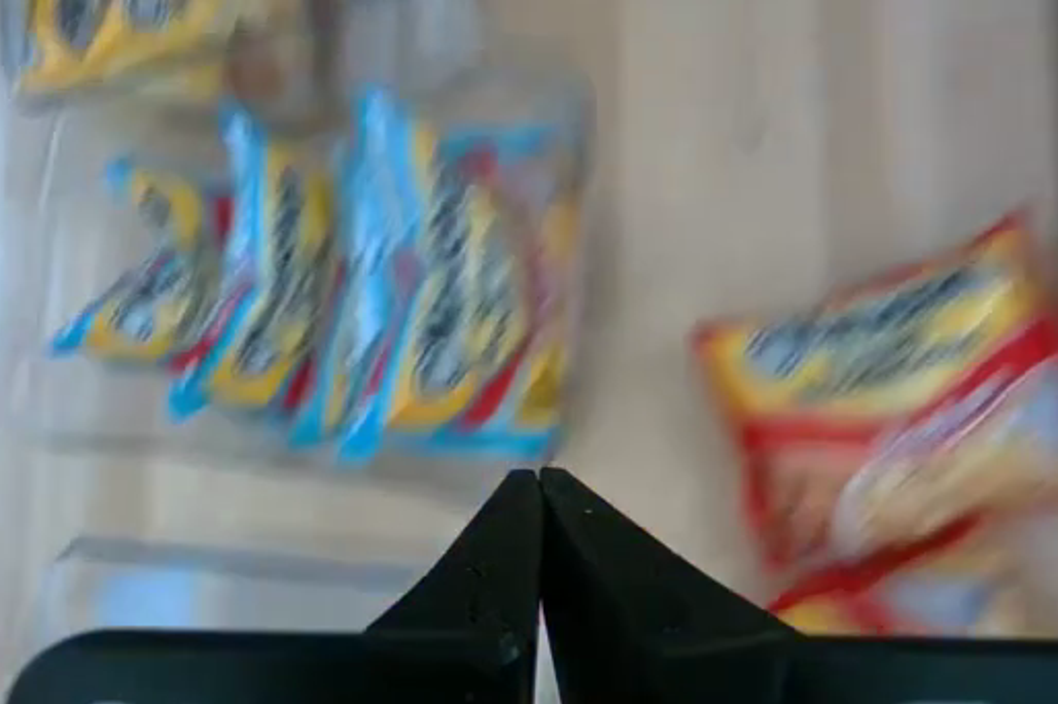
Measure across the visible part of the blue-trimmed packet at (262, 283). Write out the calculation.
Real size: about 11.6 cm
Endpoints: (238, 411), (289, 144)
Size in the image = sqrt((289 - 238)^2 + (411 - 144)^2) = 272 px
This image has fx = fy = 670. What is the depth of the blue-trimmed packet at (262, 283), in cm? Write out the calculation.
Distance = focal length * real size / size in the image = 670 * 11.6 / 272 = 28.6 cm
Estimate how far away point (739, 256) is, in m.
0.319
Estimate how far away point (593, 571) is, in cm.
7.1
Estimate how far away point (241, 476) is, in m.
0.389
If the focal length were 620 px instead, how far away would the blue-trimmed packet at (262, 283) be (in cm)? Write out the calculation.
Distance = focal length * real size / size in the image = 620 * 11.6 / 272 = 26.4 cm
